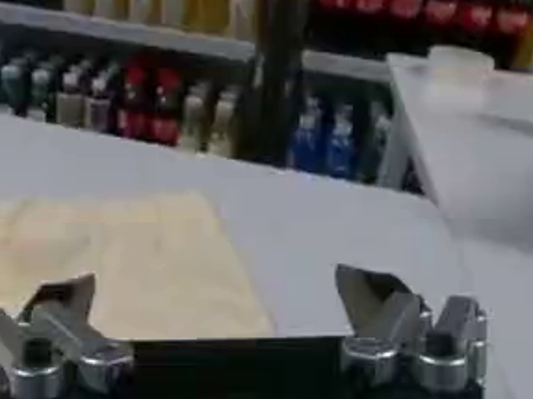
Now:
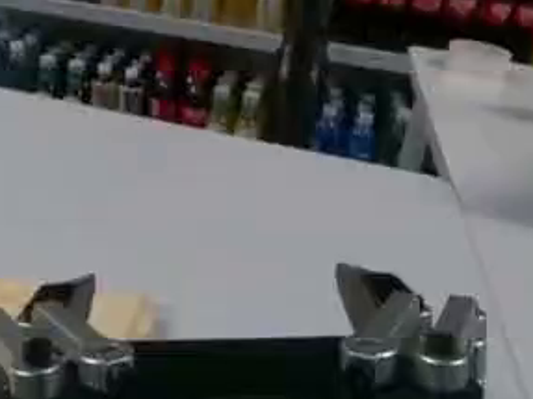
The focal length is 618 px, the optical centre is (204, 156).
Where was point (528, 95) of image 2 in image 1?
[513, 104]
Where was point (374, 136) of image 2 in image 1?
[353, 148]
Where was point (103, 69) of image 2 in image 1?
[68, 80]
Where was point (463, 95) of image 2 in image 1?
[446, 104]
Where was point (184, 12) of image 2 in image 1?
[153, 19]
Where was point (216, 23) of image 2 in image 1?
[186, 31]
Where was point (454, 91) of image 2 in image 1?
[436, 100]
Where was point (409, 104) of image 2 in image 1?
[389, 114]
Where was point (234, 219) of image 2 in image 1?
[192, 251]
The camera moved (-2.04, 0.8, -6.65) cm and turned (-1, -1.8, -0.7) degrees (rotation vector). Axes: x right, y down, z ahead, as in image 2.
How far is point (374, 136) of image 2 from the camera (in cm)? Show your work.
Match in image 1: (353, 148)
Lens distortion: small
With the camera's turn undone = (353, 148) rotated by (1, 1.8, 0.7) degrees = (374, 139)
Disparity in y = 139 - 136 = 3 px, too small to triangulate
Depth ~ 140.8 cm
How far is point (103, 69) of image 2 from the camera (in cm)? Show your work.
Match in image 1: (68, 80)
Lens distortion: small
With the camera's turn undone = (68, 80) rotated by (1, 1.8, 0.7) degrees = (89, 68)
Disparity in x = 89 - 103 = -14 px
Pixels from centre = 89 - 204 = -115 px
Depth = (focal length * move right - pixels from centre * move ahead) / disparity = (618 * (-2.04) - (-115) * (-6.65)) / (-14) = (-1260.72 - 764.75) / (-14) = -2025.47 / (-14) = 144.7 cm
